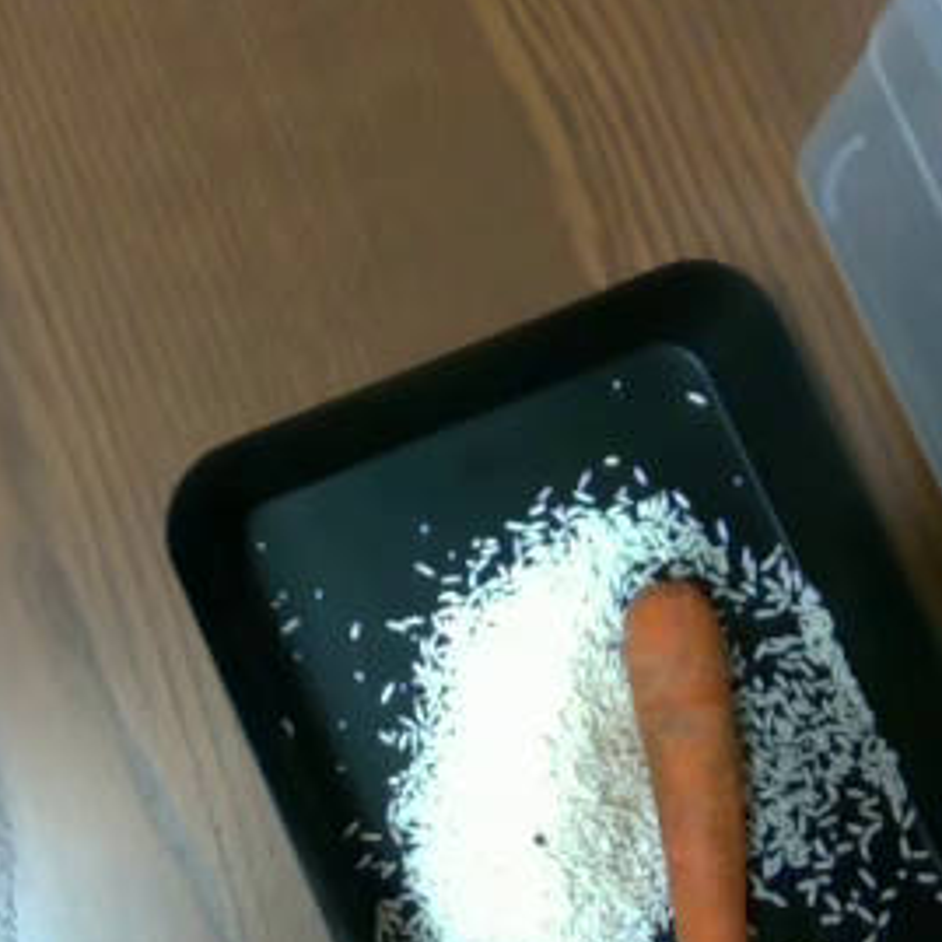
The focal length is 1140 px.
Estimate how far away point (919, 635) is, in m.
0.34
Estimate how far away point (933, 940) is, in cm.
34.4
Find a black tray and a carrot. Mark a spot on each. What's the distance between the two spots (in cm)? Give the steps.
Black tray: at (393, 474), depth: about 35.4 cm
Carrot: at (674, 635), depth: about 32.6 cm
Difference in the image plane: about 9.4 cm
Depth difference = 35.4 - 32.6 = 2.8 cm
Total distance = sqrt(difference in the image plane^2 + depth difference^2) = sqrt(9.4^2 + 2.8^2) = 9.8 cm
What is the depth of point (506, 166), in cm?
37.2
